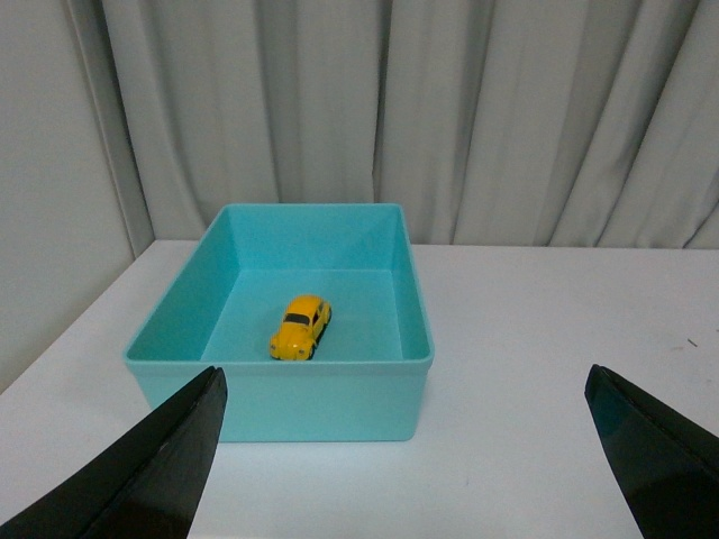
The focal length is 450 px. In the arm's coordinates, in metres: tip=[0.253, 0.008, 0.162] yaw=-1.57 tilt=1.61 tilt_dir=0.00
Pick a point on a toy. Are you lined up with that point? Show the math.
Toy: pixel (308, 313)
Going straight down, the gripper lands: below the picture
Offset right in the picture ≈ -0.054 m
Offset up in the picture ≈ 0.305 m
Picture right, in the arm's axes = (cos(yaw), sin(yaw)) = (cos(-1.57), sin(-1.57)) = (0.001, -1.000)
Picture up, in the arm's axes = (-sin(yaw), cos(yaw)) = (1.000, 0.001)
Move = offset right · picture right + offset up · picture up = -0.054 · (0.001, -1.000) + 0.305 · (1.000, 0.001) = (0.305, 0.054) m
New position = tip + move = (0.253, 0.008) + (0.305, 0.054) = (0.558, 0.062) m
Length of the move = √(0.305² + 0.054²) = 0.310 m
Lined up (within 0.02 m)? 0.310 ≥ 0.02, so no
